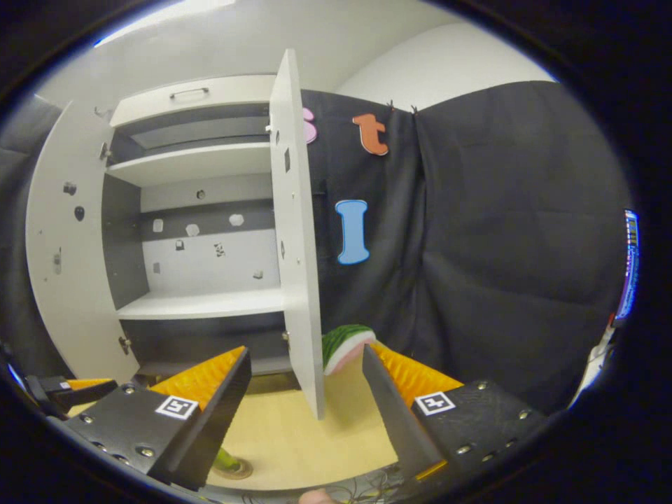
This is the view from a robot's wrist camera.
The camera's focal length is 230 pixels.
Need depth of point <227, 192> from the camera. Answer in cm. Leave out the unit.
67.9
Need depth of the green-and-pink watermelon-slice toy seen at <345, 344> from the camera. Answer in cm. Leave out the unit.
71.6
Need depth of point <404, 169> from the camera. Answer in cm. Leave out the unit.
105.7
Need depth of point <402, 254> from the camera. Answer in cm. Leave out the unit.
110.8
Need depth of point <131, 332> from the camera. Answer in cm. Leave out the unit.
40.7
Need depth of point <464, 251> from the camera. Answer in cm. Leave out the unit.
94.7
